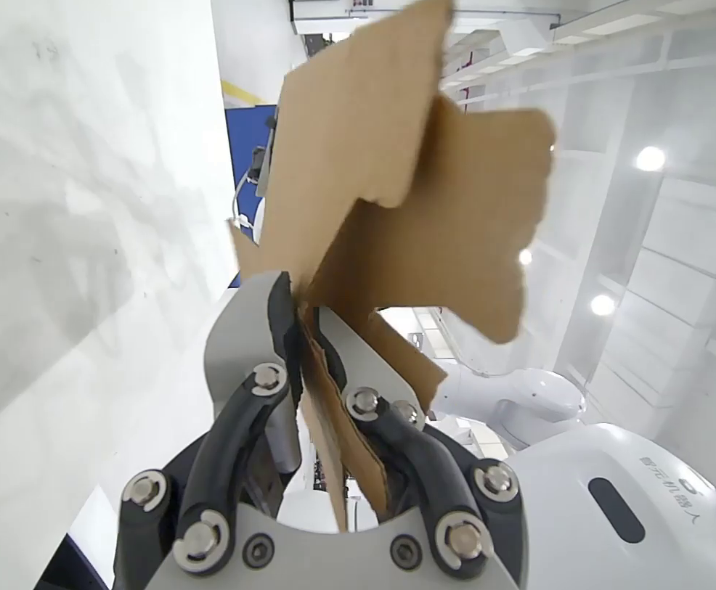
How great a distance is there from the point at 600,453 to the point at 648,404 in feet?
17.812

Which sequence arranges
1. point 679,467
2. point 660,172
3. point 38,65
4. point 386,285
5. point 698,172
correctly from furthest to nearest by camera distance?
point 660,172
point 698,172
point 679,467
point 38,65
point 386,285

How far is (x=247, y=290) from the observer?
11.2 centimetres

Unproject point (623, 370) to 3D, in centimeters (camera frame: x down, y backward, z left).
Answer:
(101.6, -475.7, -359.1)

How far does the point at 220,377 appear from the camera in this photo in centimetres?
9.0

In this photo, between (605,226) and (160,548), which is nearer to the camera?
(160,548)

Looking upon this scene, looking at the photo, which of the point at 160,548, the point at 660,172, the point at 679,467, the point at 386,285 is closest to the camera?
the point at 160,548

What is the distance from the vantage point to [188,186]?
422 mm

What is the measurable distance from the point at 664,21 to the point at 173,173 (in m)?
5.930

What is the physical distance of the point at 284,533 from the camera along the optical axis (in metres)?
0.059

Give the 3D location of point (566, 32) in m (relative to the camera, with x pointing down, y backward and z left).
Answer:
(-3.601, -4.823, -2.849)

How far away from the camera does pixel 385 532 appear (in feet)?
0.200

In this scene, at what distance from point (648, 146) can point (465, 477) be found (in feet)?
18.859

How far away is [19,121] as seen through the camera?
179 mm

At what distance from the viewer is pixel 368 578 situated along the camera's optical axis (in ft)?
0.175

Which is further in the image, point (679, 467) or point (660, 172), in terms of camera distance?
point (660, 172)

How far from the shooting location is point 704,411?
12.790ft

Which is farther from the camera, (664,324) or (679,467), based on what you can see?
(664,324)

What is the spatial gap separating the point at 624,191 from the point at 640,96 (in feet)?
3.687

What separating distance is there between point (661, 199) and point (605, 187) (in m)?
0.725

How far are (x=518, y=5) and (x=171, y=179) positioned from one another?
6559 mm

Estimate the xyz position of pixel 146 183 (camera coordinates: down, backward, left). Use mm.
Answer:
(-109, -322, 205)

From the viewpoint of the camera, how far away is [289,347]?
4.24 inches
